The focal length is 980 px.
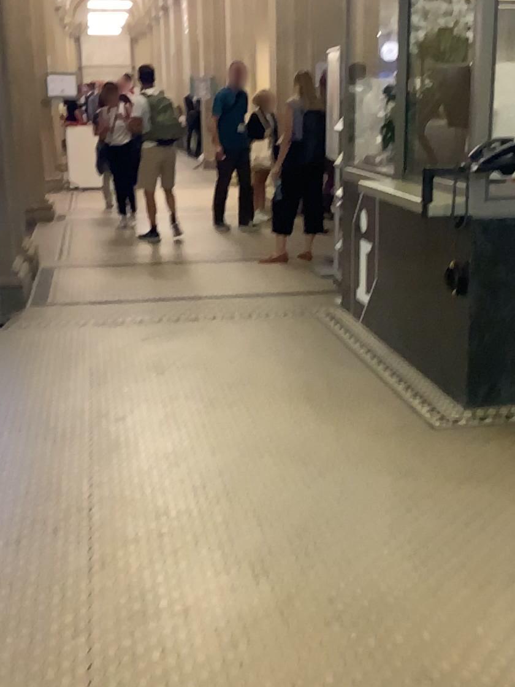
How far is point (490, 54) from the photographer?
4378mm

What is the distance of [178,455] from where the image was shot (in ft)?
13.4

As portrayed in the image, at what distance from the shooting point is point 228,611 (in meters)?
2.85

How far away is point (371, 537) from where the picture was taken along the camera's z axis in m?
3.32

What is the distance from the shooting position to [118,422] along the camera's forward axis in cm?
445

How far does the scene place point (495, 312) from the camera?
15.2ft

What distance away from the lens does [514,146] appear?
4.45 metres

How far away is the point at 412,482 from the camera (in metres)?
3.77

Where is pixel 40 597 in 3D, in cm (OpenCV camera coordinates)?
(-65, 76, 295)

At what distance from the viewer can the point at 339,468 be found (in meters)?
3.91
